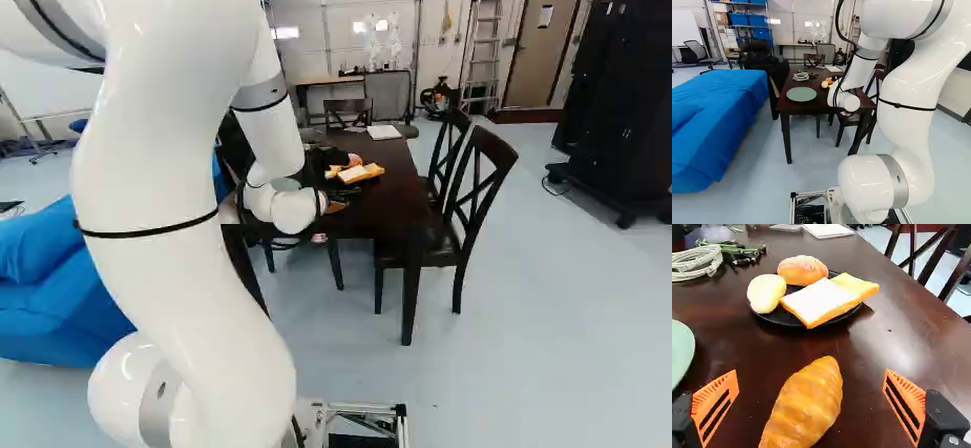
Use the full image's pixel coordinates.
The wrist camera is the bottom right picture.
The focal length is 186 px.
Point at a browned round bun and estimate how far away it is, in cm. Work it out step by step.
Location: (803, 271)
Endpoints: (777, 271), (828, 271)
Apparent size = 828 - 777 = 51 px
True size ≈ 12.1 cm
Distance from the camera = focal length · true size / apparent size = 186 · 12.1 / 51 = 44.1 cm
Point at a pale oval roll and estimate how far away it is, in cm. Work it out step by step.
Location: (765, 294)
Endpoints: (747, 293), (784, 293)
Apparent size = 784 - 747 = 37 px
True size ≈ 7.3 cm
Distance from the camera = focal length · true size / apparent size = 186 · 7.3 / 37 = 36.7 cm
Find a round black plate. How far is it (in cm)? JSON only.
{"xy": [774, 319], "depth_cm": 34.9}
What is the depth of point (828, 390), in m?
0.202
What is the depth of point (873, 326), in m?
0.345
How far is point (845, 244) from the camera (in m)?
0.729
